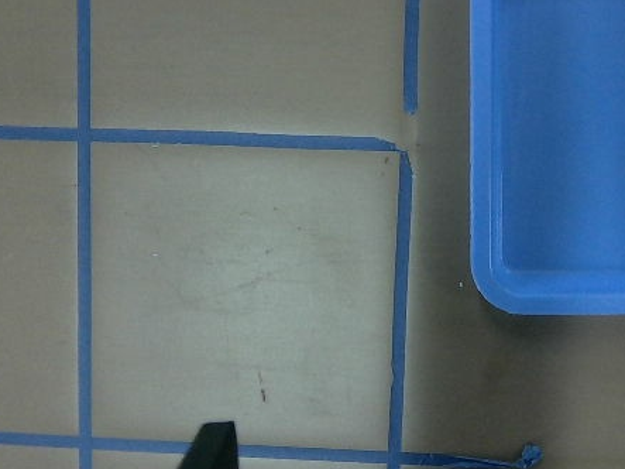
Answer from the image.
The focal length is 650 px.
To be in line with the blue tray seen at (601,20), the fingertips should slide 0.136 meters to the right.
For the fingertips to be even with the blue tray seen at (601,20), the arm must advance 0.326 meters.
